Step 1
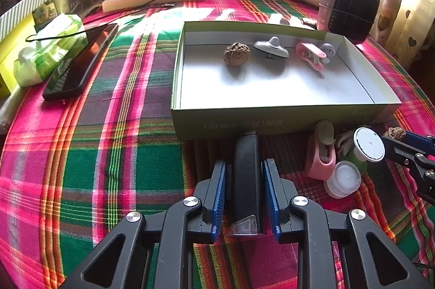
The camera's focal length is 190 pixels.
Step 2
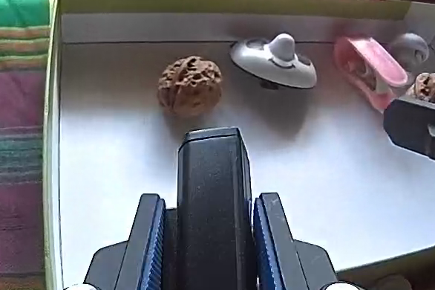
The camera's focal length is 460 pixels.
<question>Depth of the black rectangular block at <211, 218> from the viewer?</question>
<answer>Maybe 0.111 meters.</answer>
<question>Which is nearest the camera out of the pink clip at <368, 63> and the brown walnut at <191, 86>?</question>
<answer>The brown walnut is nearer.</answer>
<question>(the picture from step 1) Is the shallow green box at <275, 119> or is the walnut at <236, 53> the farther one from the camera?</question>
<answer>The walnut is more distant.</answer>
